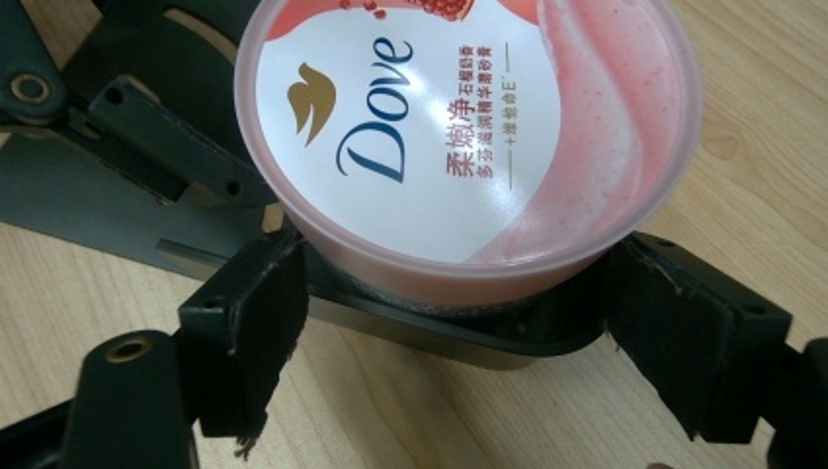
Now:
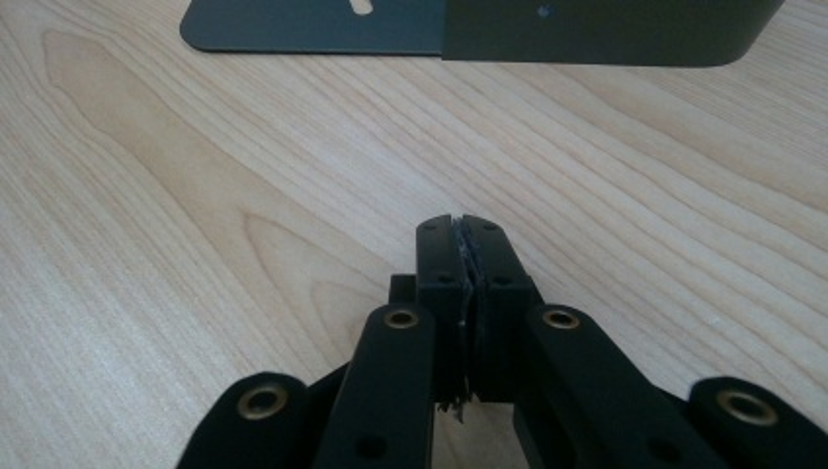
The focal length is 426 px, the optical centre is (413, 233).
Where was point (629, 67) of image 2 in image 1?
[422, 350]
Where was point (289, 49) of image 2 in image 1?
[82, 243]
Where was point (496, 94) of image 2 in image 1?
hidden
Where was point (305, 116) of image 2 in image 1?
[63, 340]
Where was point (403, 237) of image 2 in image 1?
out of view
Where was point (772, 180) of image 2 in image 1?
out of view
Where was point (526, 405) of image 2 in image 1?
on the gripper
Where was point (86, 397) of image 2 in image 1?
out of view
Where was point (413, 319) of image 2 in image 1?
on the gripper
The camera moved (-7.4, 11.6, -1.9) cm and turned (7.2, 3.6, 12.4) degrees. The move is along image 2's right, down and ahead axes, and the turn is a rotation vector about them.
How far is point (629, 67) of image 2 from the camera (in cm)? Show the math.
Match in image 1: (422, 350)
Lens distortion: small
With the camera's turn undone = (422, 350) rotated by (-7.2, -3.6, -12.4) degrees = (427, 407)
Shift in y = 407 - 67 = 340 px
Pixels from centre = 407 - 233 = 174 px
Depth = (focal length * move down - pixels from centre * move ahead) / shift = (426 * 11.6 - 174 * (-1.9)) / 340 = (4941.6 - (-330.6)) / 340 = 5272.2 / 340 = 15.5 cm
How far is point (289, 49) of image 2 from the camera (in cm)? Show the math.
Match in image 1: (82, 243)
Lens distortion: small
With the camera's turn undone = (82, 243) rotated by (-7.2, -3.6, -12.4) degrees = (46, 378)
Shift in y = 378 - 49 = 329 px
Pixels from centre = 378 - 233 = 145 px
Depth = (focal length * move down - pixels from centre * move ahead) / shift = (426 * 11.6 - 145 * (-1.9)) / 329 = (4941.6 - (-275.5)) / 329 = 5217.1 / 329 = 15.9 cm
